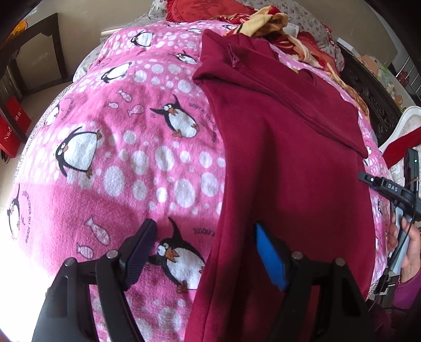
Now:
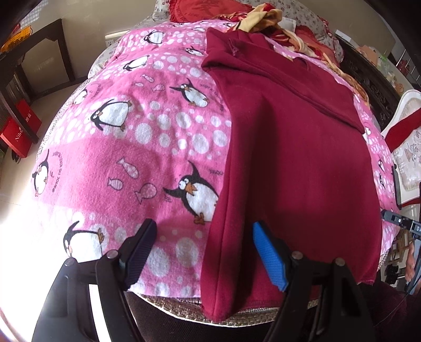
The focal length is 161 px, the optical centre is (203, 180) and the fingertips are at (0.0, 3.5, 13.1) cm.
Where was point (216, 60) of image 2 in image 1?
[212, 73]
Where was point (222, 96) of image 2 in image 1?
[216, 121]
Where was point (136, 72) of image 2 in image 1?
[112, 86]
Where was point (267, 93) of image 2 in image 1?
[271, 117]
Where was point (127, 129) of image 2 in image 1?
[95, 175]
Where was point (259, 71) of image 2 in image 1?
[261, 88]
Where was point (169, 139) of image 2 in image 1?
[146, 188]
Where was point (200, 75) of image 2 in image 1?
[190, 90]
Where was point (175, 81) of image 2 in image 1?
[157, 100]
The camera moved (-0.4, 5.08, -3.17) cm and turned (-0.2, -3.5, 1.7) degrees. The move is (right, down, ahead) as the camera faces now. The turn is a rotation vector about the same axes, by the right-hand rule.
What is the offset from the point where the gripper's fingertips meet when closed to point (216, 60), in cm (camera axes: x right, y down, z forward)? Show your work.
Same point in image 1: (212, 73)
Lens distortion: too large to triangulate
Depth ≈ 19.8 cm
Right of the camera ≈ 2.0 cm
Down from the camera ≈ -18.3 cm
Offset = (right, down, depth) − fingertips = (2.0, -18.3, 19.8) − (0.0, 3.5, 13.1) = (2.0, -21.8, 6.7) cm
Between the fingers? no
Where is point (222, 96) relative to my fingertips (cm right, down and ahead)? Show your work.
Same point in image 1: (216, 121)
Lens distortion: too large to triangulate
Depth ≈ 21.1 cm
Right of the camera ≈ 2.8 cm
Down from the camera ≈ -12.1 cm
Offset = (right, down, depth) − fingertips = (2.8, -12.1, 21.1) − (0.0, 3.5, 13.1) = (2.8, -15.6, 8.0) cm
Between the fingers? no
